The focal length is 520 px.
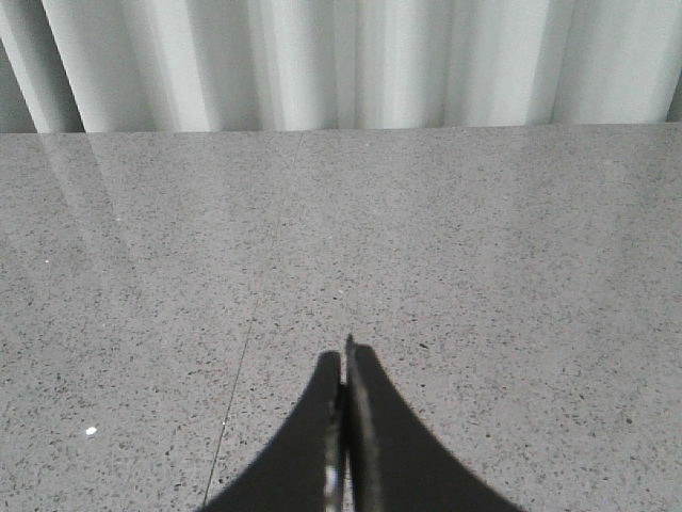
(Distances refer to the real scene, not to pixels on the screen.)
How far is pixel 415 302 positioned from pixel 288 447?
32.7cm

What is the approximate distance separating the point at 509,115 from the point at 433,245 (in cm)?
28.3

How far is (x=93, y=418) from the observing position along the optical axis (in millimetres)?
323

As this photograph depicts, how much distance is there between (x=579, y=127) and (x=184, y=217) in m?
0.470

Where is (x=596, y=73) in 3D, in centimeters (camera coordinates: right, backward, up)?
(30.9, -63.2, 20.3)

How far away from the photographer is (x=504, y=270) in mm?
424

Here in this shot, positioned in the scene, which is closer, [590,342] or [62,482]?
[62,482]

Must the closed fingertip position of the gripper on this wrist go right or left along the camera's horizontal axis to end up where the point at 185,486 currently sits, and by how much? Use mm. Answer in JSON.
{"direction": "left", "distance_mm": 85}

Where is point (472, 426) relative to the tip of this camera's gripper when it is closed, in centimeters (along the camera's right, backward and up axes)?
(7.6, -19.3, -7.5)

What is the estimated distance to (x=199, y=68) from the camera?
0.609 meters

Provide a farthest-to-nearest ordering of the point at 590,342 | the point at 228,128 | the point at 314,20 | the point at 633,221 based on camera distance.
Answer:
the point at 228,128, the point at 314,20, the point at 633,221, the point at 590,342

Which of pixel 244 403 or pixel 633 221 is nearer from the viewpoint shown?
pixel 244 403

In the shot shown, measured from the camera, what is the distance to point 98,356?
0.363 m

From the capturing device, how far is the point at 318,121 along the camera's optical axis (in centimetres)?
65.5

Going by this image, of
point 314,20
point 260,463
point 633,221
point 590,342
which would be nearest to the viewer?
point 260,463

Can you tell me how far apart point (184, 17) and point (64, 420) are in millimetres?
435

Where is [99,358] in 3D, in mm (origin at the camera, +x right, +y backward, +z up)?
(-163, -362, -79)

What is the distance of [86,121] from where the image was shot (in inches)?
26.42

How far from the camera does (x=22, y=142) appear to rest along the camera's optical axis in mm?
655

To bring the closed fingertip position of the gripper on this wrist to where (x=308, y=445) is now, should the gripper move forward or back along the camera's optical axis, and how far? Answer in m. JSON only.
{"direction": "back", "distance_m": 0.040}

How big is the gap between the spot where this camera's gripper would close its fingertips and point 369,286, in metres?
0.297

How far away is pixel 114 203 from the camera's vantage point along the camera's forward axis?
528 mm

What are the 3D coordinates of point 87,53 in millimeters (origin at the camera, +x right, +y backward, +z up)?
(-293, -621, 222)

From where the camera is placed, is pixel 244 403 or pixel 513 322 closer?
pixel 244 403

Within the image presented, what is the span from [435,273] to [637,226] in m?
0.194

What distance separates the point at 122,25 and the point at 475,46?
41.7cm

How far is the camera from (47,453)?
0.305 metres
